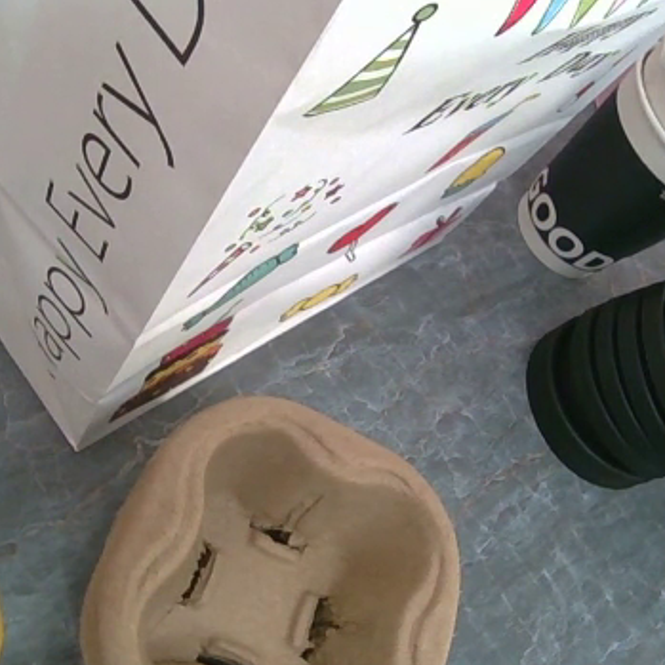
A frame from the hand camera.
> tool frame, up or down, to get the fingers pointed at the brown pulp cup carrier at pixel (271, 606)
Down
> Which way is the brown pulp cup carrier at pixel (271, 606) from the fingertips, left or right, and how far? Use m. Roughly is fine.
Left by 0.03 metres
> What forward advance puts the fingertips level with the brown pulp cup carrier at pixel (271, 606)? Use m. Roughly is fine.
About 0.12 metres
